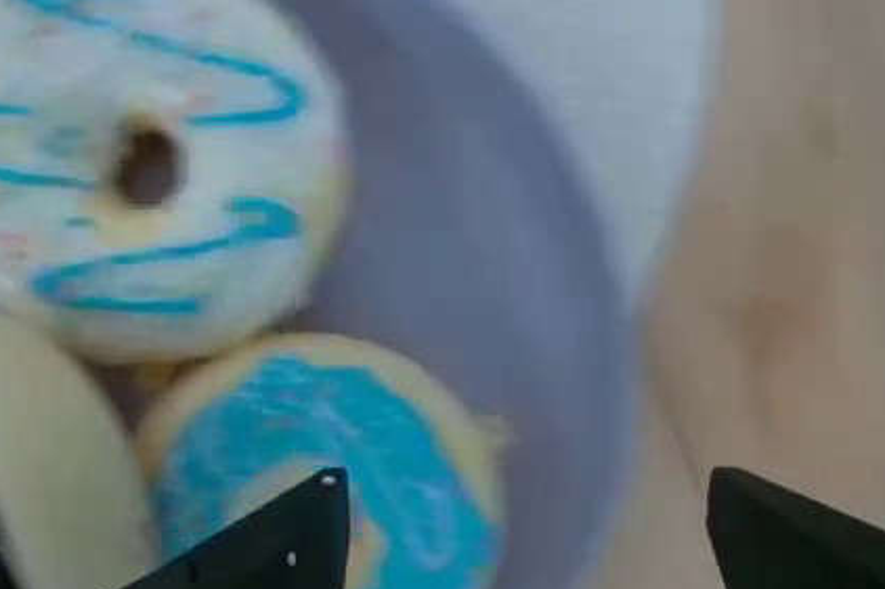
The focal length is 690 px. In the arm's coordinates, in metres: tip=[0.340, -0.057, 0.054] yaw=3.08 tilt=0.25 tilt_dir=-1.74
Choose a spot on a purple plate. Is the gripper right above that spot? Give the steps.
Purple plate: pixel (579, 353)
Where the gripper would land: (505, 437)
Gap right in the image ≈ 0.017 m
Gap up in the image ≈ 0.019 m
Image right, in the arm's axes = (cos(yaw), sin(yaw)) = (cos(3.08), sin(3.08)) = (-0.998, 0.062)
Image up, in the arm's axes = (-sin(yaw), cos(yaw)) = (-0.062, -0.998)
Move = gap right × image right + gap up × image up = 0.017 × (-0.998, 0.062) + 0.019 × (-0.062, -0.998) = (-0.018, -0.018) m
Goal = tip + move = (0.340, -0.057) + (-0.018, -0.018) = (0.322, -0.075) m
Distance to move = √((-0.018)² + (-0.018)²) = 0.025 m
Lined up (within 0.02 m)? 0.025 ≥ 0.02, so no
